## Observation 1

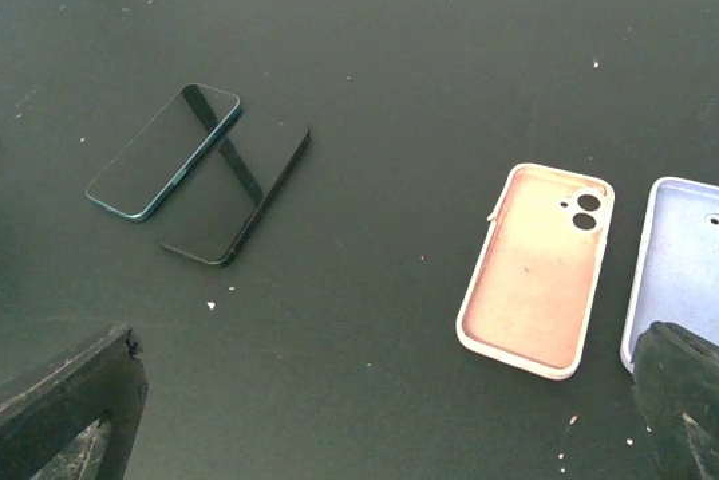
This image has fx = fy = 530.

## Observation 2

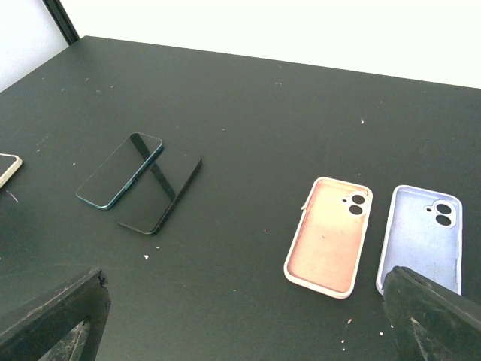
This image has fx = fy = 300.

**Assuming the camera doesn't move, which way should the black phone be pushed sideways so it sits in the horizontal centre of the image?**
right

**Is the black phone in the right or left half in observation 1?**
left

